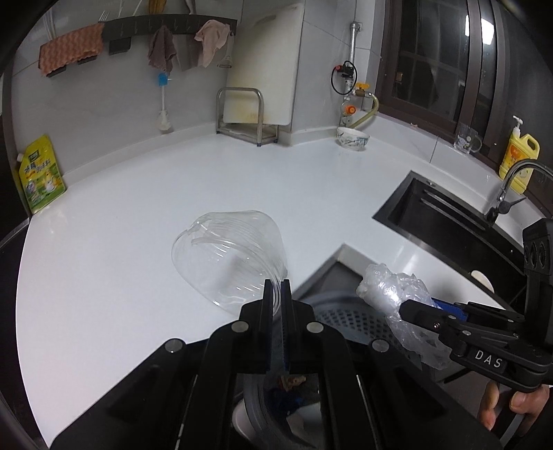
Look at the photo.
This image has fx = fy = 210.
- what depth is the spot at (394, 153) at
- The spot at (394, 153) is at a depth of 66.0 centimeters.
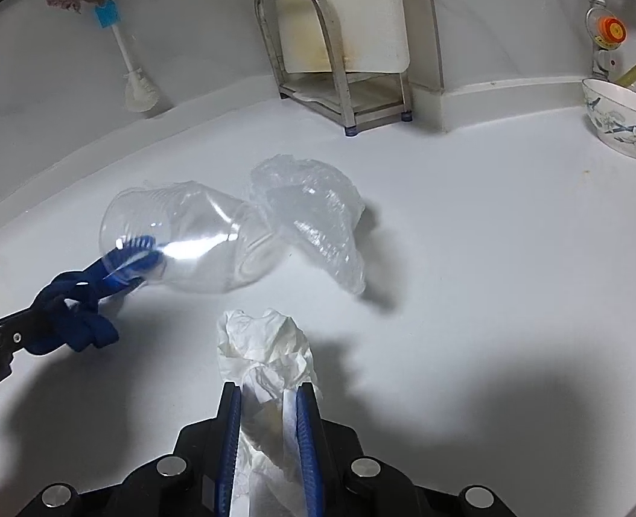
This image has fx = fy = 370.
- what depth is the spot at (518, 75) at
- The spot at (518, 75) is at a depth of 35.4 centimeters.
